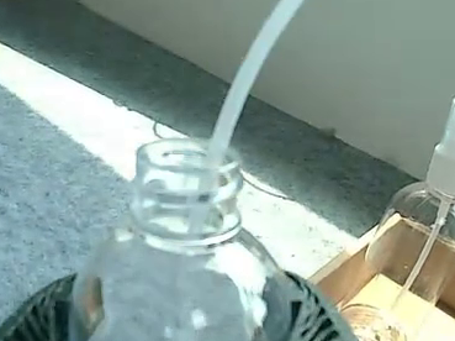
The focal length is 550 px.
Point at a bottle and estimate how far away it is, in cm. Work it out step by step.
Position in the image: (179, 314)
Edges: (71, 298), (290, 329)
Apparent span = √((290 − 71)² + (329 − 298)²) = 221 px
Real span ≈ 4.3 cm
Distance from the camera = focal length × real span ÷ apparent span = 550 × 4.3 ÷ 221 = 10.7 cm
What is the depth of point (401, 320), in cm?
30.6
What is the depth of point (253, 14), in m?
0.537
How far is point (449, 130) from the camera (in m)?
0.242
